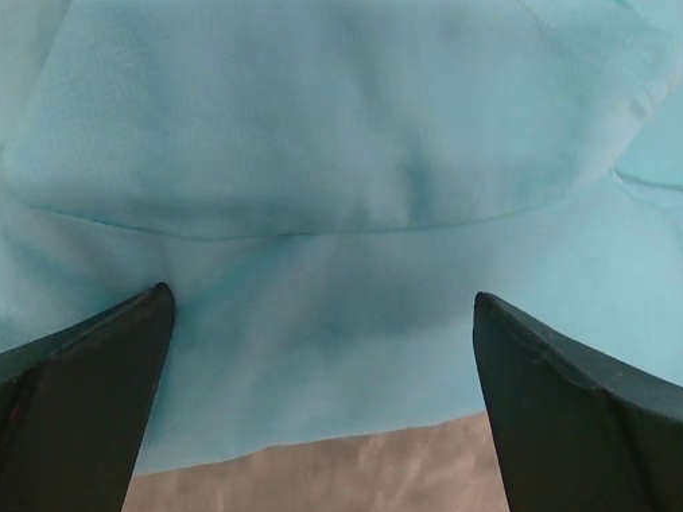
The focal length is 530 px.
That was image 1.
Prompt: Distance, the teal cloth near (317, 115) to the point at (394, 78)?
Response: About 1.0 inches.

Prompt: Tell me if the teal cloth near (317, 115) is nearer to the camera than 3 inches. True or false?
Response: False.

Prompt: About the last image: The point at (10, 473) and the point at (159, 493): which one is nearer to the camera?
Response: The point at (10, 473).

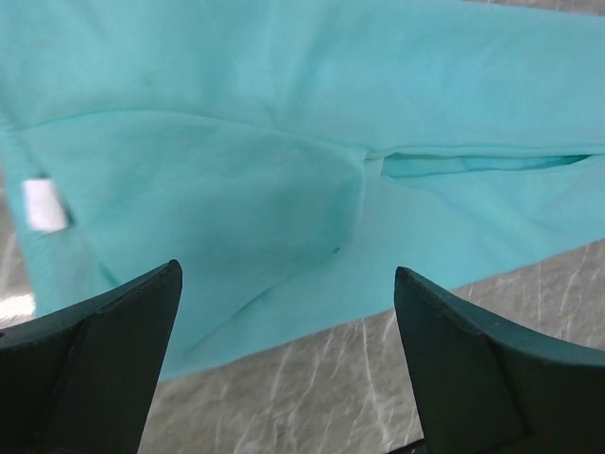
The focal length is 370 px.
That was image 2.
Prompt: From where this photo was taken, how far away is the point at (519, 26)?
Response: About 12.3 inches.

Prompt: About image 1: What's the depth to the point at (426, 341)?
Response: About 7.7 inches.

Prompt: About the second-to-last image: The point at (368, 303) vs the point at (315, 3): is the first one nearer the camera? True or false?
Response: False.

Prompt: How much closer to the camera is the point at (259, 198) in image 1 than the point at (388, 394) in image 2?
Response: 6.1 inches.

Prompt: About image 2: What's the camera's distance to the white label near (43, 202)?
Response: About 7.5 inches.

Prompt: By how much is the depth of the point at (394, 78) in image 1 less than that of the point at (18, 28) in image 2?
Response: 1.0 inches.

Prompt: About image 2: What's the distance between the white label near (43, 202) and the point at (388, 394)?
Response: About 11.1 inches.

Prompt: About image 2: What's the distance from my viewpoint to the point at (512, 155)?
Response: About 12.9 inches.

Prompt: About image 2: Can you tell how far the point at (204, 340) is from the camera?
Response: About 9.3 inches.

